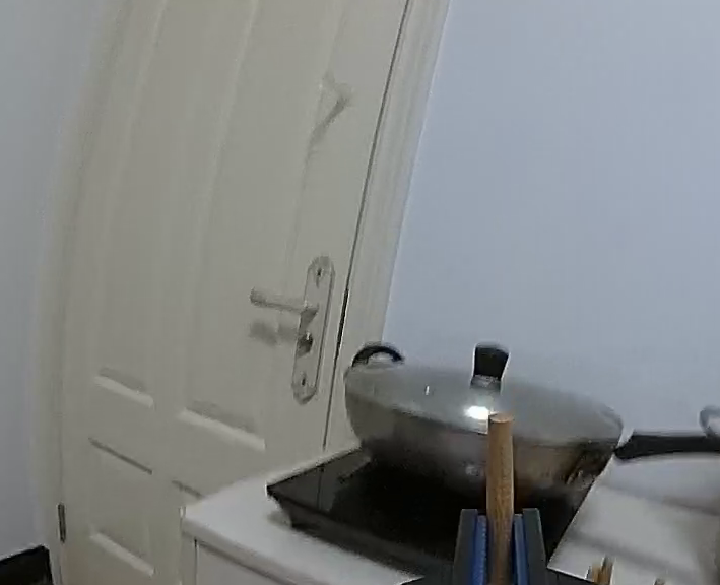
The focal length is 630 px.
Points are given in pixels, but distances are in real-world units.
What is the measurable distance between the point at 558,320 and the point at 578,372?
3.24 inches

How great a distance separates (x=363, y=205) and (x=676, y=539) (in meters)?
0.70

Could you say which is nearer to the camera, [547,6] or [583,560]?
[583,560]

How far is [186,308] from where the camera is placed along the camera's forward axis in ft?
4.10

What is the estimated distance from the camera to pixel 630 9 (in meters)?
0.84

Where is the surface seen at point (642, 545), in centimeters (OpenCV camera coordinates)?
(32.2, 29.4, 63.3)

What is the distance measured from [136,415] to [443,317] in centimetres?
76.2

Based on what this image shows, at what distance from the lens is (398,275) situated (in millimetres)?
1017

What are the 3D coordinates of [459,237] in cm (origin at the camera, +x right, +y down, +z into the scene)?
(15.3, -8.7, 96.7)

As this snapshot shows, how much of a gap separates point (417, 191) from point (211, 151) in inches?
18.50

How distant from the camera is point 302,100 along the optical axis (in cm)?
112.3

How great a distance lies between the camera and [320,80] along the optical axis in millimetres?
1103

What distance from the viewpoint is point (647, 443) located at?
505mm

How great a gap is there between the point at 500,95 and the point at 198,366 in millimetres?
759

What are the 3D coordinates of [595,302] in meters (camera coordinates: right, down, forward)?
(0.338, 0.010, 0.861)

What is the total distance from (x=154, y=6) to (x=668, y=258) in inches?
49.89

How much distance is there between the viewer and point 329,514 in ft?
1.82

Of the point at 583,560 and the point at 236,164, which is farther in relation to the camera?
the point at 236,164

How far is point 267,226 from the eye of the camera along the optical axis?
114.9 centimetres

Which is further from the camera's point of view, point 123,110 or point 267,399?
point 123,110

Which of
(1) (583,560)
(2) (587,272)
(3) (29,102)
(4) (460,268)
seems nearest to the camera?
(1) (583,560)

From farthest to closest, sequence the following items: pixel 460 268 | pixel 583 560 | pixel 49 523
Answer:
pixel 49 523 → pixel 460 268 → pixel 583 560

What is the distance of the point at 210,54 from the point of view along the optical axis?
125.0cm
